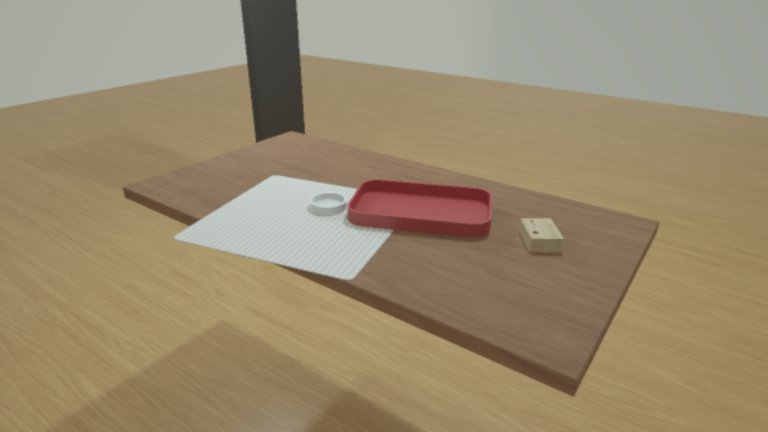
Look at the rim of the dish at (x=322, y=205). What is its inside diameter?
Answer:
6.6 cm
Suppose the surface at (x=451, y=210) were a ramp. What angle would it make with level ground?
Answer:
0°
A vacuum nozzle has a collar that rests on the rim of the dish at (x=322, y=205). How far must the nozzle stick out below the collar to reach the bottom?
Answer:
1.3 cm
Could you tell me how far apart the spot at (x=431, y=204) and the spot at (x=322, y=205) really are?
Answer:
22.5 cm
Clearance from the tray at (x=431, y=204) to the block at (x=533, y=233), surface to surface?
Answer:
5.3 cm
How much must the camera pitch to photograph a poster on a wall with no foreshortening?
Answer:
26°
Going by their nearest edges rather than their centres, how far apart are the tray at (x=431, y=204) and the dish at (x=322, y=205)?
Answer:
1.3 cm
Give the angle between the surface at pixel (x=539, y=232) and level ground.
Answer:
1°
